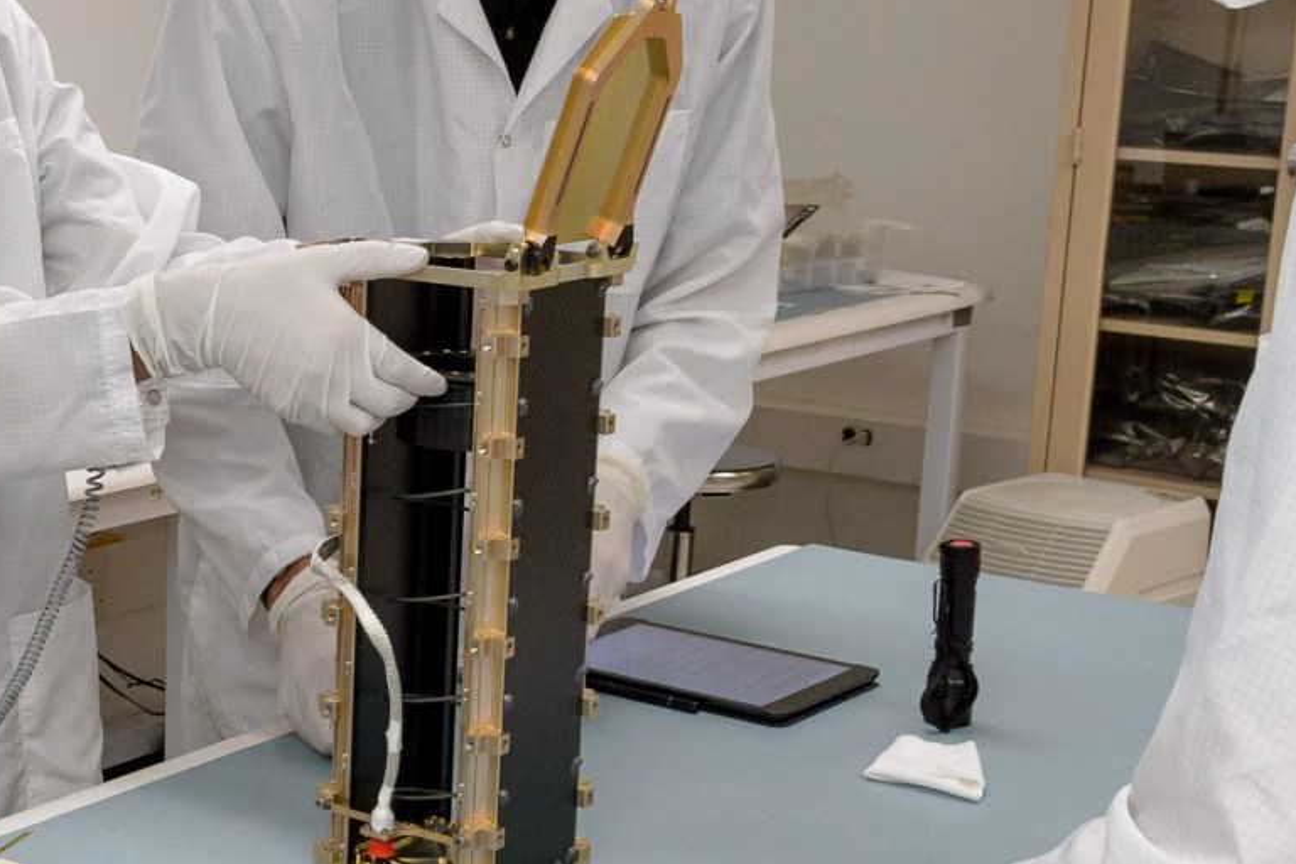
[request] What's the depth to the tablet computer at (718, 670)? [m] Roughly is fine.
[reply] 2.2 meters
